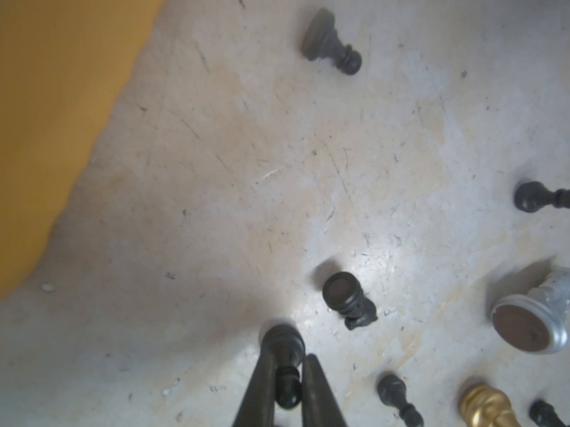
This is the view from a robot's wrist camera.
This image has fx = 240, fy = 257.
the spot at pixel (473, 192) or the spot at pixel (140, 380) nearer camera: The spot at pixel (140, 380).
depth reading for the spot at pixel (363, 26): 10.2 cm.
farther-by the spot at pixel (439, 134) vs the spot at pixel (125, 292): 2.2 cm.
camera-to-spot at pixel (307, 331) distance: 11.4 cm.
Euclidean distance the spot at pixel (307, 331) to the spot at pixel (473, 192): 10.7 cm.
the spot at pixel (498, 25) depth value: 11.6 cm.
